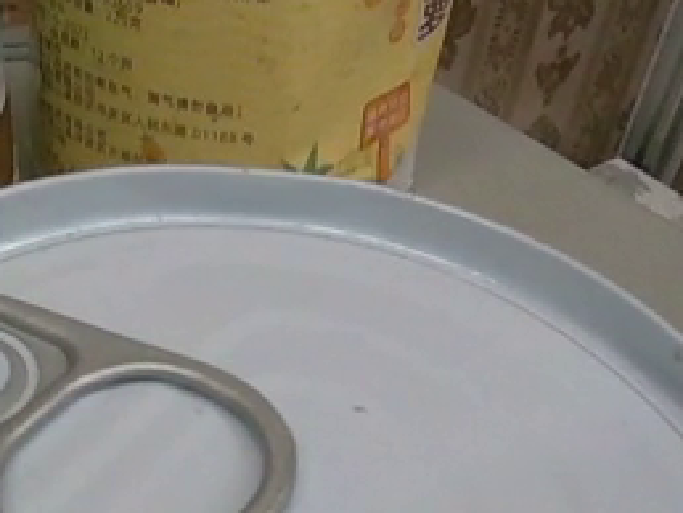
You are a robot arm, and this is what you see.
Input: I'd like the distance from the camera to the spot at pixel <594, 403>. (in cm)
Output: It's 8 cm away.
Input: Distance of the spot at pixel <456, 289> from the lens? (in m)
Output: The depth is 0.08 m.
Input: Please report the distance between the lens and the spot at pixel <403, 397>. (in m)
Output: It's about 0.07 m away.
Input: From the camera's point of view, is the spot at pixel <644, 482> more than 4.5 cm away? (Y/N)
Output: Y
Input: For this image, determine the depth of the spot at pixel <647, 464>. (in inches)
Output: Maybe 3 in.
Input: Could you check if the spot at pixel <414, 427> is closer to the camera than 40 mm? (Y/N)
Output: N
